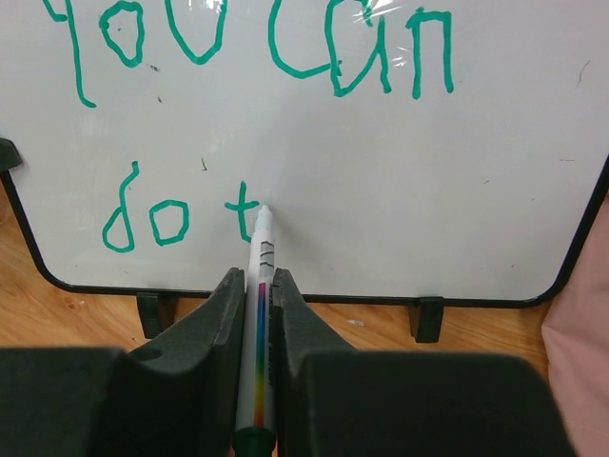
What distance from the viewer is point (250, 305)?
12.4 cm

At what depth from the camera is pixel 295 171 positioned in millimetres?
199

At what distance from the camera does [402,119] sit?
18.4 cm

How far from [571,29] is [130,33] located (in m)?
0.177

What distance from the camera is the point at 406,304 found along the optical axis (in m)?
0.238

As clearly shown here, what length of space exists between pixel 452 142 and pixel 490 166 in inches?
0.87

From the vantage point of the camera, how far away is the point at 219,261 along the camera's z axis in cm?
22.7

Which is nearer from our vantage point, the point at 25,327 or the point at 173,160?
the point at 173,160

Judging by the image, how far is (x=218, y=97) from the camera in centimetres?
18.1

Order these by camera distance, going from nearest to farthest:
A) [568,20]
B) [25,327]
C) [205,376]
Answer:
[205,376]
[568,20]
[25,327]

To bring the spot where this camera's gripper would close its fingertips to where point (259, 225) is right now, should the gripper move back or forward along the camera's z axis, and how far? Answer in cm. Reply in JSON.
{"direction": "forward", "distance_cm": 3.6}

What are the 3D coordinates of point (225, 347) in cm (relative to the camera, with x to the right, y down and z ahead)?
(-1.6, 2.4, 8.1)

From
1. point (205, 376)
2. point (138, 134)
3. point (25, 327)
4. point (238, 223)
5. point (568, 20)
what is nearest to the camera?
point (205, 376)

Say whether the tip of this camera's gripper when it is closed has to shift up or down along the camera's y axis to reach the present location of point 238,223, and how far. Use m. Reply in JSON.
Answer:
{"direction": "up", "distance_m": 0.022}

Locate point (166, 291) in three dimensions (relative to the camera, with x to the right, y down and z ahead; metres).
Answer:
(-0.082, 0.038, 0.237)

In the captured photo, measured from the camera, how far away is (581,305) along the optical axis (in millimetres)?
223

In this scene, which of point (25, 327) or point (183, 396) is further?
point (25, 327)

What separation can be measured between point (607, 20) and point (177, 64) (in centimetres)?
17.1

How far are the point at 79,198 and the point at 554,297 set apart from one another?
10.36 inches

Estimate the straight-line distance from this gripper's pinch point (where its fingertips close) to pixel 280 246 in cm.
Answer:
7.3

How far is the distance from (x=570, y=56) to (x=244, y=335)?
16.7 centimetres

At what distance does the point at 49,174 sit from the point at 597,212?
0.273 meters

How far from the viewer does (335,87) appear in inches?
7.00

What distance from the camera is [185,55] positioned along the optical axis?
0.172 meters

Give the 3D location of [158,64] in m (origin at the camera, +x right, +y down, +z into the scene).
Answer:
(-0.064, -0.072, 0.173)

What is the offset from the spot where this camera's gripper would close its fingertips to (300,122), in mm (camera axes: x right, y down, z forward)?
(14, -67, 38)

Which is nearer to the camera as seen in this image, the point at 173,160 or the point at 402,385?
the point at 402,385
